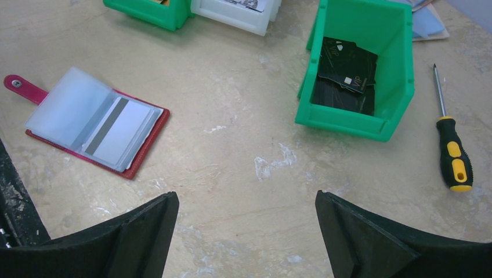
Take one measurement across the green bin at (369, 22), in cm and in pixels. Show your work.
True size ≈ 12.1 cm
Edge pixels: (310, 57), (413, 76)
Apparent size = √((413 - 310)² + (76 - 57)²) = 105 px
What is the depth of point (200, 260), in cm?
28.5
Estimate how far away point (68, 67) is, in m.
0.37
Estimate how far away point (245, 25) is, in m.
0.37
